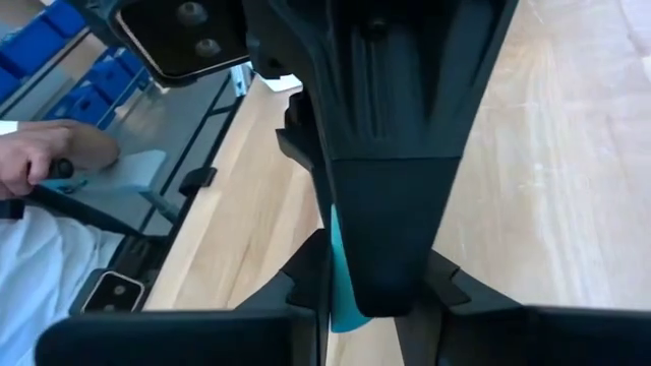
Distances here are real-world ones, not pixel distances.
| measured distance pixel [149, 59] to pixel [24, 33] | 3.104 m |
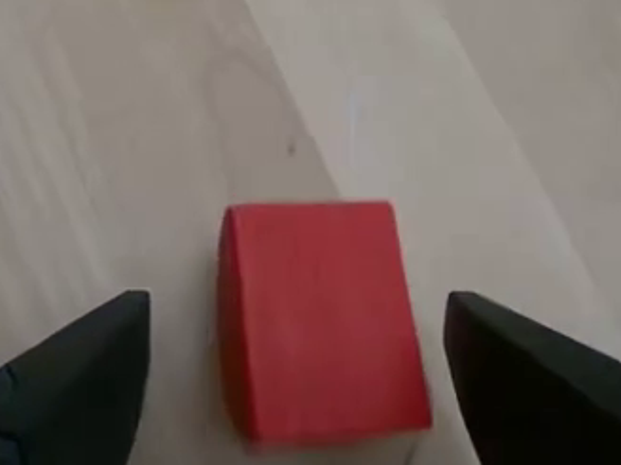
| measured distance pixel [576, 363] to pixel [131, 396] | 0.060 m |
